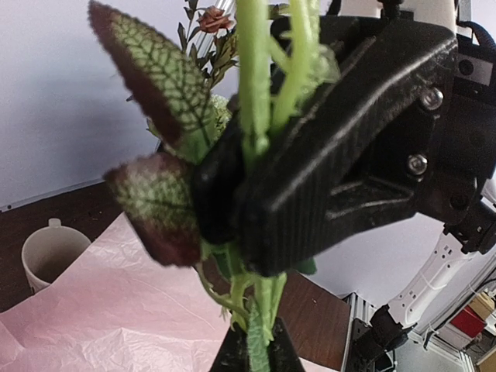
> Which half of the picture would contain the part of the paper at (119, 311), left or right, after a flip that keeps the top and bottom edges where they are?
right
> Suppose the image is mirrored so that its top and bottom trade places. Is the paper at (119, 311) then on the right or left side?
left
